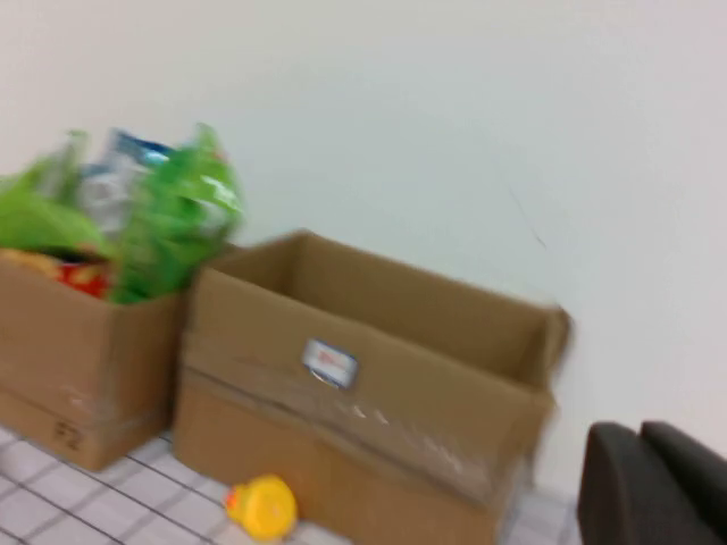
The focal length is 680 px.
Prompt: Find the depth of the spot at pixel (527,512). Report lengths in meters. Return JSON.
Response: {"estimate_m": 0.548}

Prompt: Of the spot at pixel (428,276) and the spot at pixel (141,486), which has the smaller depth? Return JSON.
Response: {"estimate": "spot at pixel (141,486)"}

Prompt: Depth to the spot at pixel (385,43), please. Report lengths in meters. Return JSON.
Response: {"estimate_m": 0.578}

Prompt: Find the real distance, not the image one, between the spot at pixel (671,227) and the spot at pixel (141,486). Report lengths in meters. Return JSON.
Response: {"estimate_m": 0.436}

Prompt: How far away does the spot at pixel (349,53) sit from the point where this was shot (meters)? Return JSON.
Response: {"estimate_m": 0.591}

Prompt: Please estimate how far the spot at pixel (527,512) lies from the spot at pixel (270,405). Report lengths in meters. Return JSON.
Response: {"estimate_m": 0.230}

Prompt: Report the depth value at the spot at pixel (270,405). Report lengths in meters. Return JSON.
Response: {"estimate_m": 0.478}

